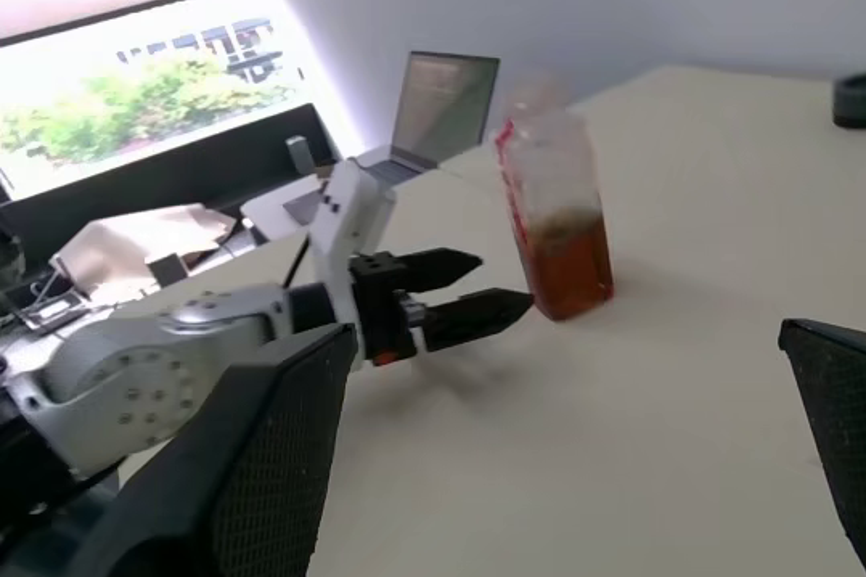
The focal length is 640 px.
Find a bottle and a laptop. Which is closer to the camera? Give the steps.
Bottle: at (553, 220), depth ≈ 40.1 cm
Laptop: at (442, 98), depth ≈ 118.8 cm
Depths: 40.1 < 118.8
Closer to the camera: bottle
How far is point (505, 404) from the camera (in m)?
0.386
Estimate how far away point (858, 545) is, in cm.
8.2
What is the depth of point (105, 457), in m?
0.302
